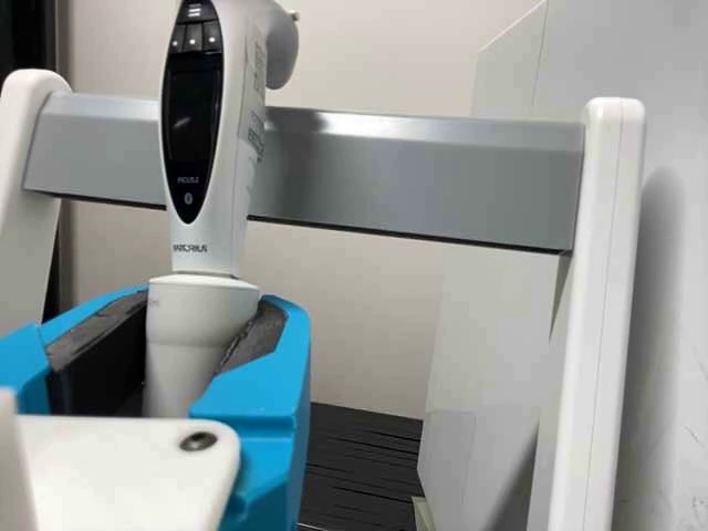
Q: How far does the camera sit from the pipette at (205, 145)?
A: Approximately 11.7 centimetres.
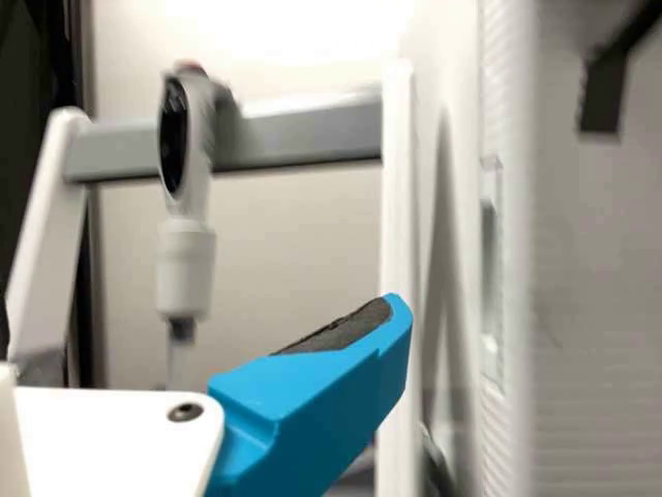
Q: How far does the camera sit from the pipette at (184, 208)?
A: Approximately 28.8 centimetres.
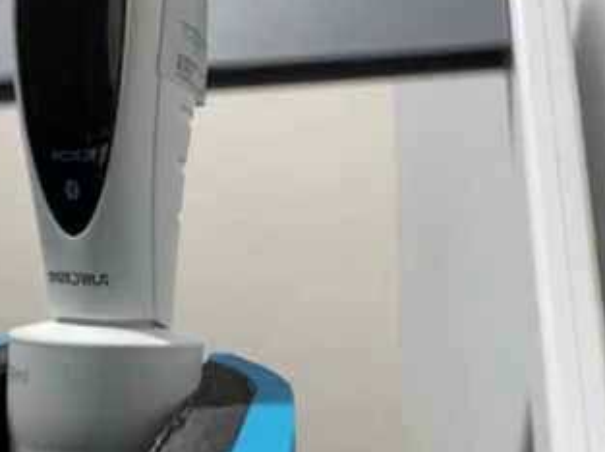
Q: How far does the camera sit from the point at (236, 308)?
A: Approximately 100.5 centimetres.
